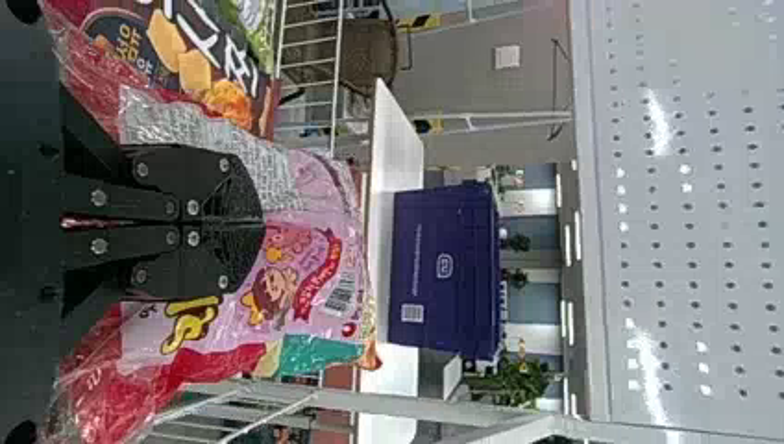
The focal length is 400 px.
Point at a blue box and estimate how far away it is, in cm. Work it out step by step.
Position in the image: (444, 289)
Opposite edges: (444, 187), (444, 350)
Span in pixels = 350 - 187 = 163 px
Physical span ~ 49.9 cm
Distance = focal length * physical span / span in pixels = 400 * 49.9 / 163 = 122.5 cm
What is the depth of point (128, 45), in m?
0.26
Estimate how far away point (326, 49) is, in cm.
161.2
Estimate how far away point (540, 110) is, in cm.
205.1
